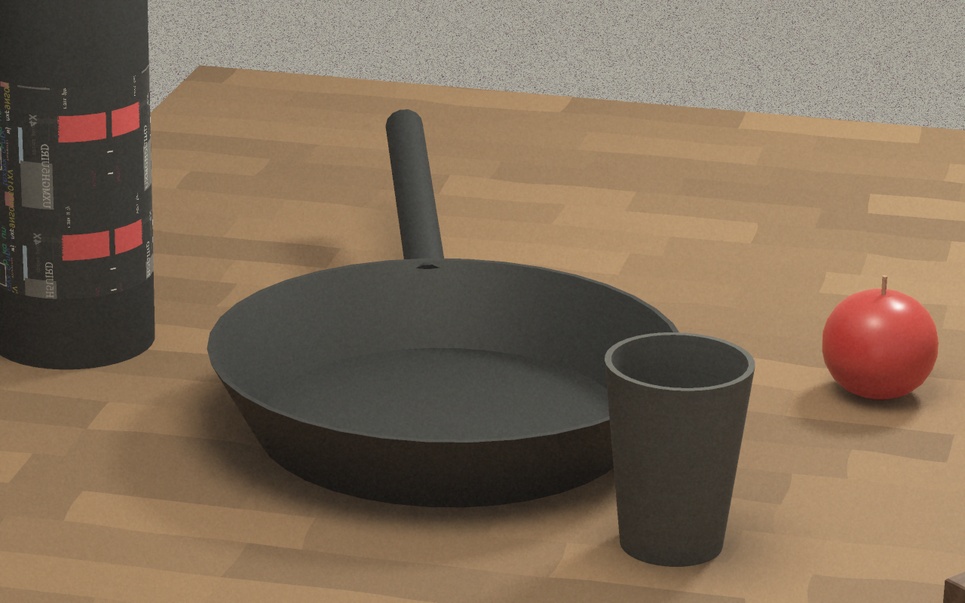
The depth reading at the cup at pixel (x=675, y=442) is 138 cm.
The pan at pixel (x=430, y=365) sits 162 cm from the camera.
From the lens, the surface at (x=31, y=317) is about 161 cm away.
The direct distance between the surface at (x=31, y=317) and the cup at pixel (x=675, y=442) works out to 40 cm.
